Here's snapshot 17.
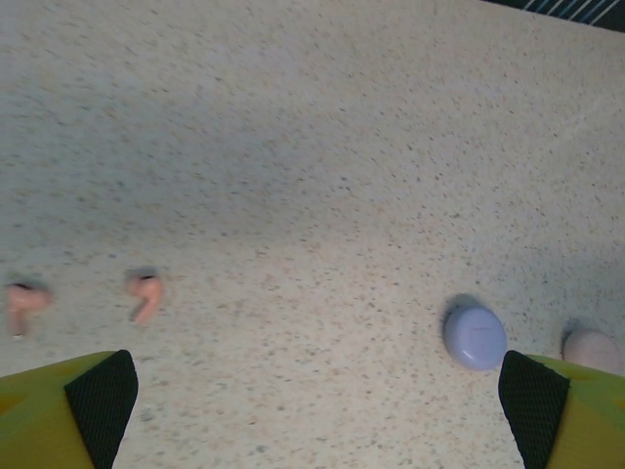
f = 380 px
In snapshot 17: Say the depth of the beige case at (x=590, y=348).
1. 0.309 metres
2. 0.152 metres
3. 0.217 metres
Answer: 1
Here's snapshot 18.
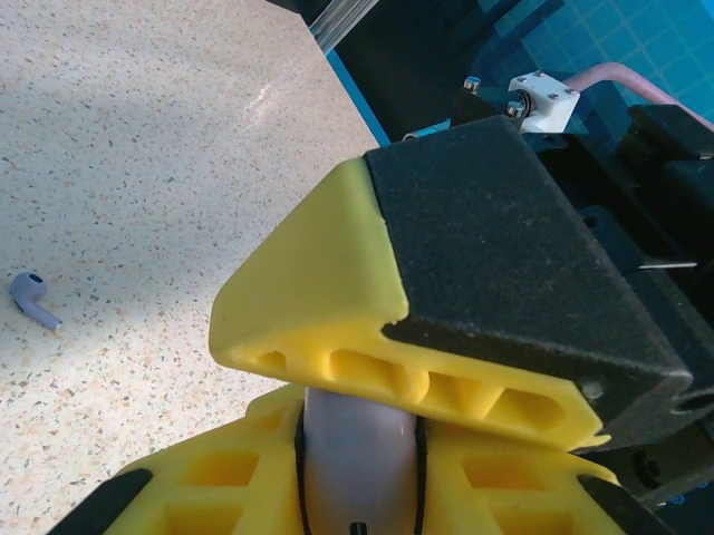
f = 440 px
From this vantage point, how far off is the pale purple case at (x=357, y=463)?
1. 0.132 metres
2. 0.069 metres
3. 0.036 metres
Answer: 2
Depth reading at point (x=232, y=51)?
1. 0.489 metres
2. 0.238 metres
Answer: 1
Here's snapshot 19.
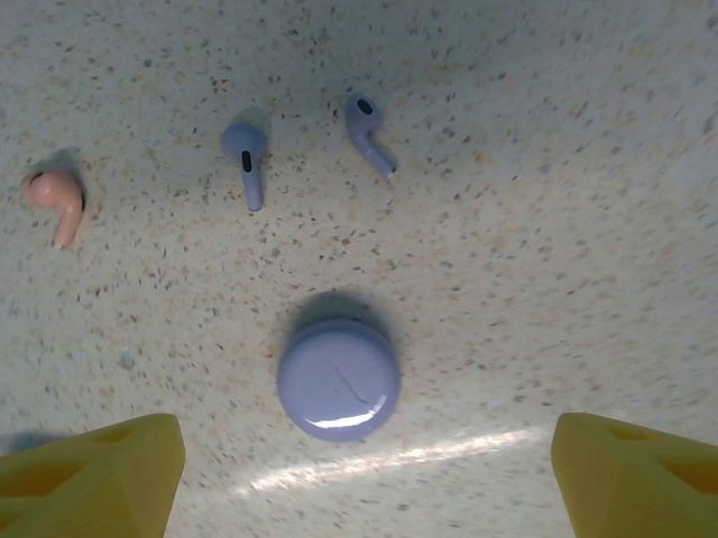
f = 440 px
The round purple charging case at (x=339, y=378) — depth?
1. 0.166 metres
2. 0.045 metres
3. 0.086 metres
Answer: 1
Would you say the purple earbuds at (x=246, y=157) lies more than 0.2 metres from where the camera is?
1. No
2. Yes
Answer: 1
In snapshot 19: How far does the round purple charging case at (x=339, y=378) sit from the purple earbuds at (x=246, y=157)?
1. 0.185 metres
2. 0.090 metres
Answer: 2
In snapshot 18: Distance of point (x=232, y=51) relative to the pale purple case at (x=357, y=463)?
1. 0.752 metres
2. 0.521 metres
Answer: 2
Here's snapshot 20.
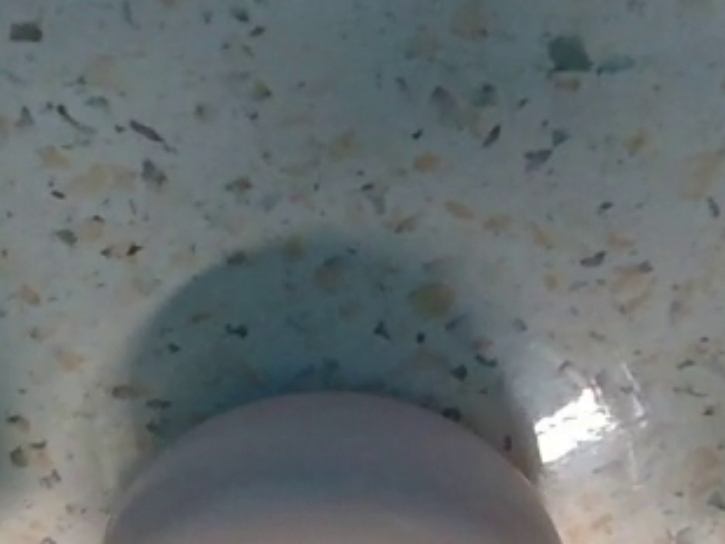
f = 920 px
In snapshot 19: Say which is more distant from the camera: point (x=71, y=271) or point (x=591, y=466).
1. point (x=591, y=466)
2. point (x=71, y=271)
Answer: 2
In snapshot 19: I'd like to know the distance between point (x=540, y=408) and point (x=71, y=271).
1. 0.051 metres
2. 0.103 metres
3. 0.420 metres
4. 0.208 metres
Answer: 4
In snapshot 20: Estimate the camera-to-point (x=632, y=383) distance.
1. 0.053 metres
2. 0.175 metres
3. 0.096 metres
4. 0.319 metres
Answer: 3
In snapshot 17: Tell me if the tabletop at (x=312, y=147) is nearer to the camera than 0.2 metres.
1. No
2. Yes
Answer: 1
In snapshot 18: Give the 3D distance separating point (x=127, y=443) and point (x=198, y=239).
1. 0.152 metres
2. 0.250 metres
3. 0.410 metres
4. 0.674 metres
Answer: 1
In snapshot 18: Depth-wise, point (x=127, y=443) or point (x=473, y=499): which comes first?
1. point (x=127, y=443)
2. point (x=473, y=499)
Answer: 2
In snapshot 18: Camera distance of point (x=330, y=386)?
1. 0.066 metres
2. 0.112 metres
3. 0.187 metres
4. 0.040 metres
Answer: 1
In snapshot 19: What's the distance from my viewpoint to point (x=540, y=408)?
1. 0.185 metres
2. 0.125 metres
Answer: 1
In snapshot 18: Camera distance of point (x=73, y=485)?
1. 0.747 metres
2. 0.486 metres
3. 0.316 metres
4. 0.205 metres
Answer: 4
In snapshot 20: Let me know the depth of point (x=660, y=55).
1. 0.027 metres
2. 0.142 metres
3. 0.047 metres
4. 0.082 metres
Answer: 4
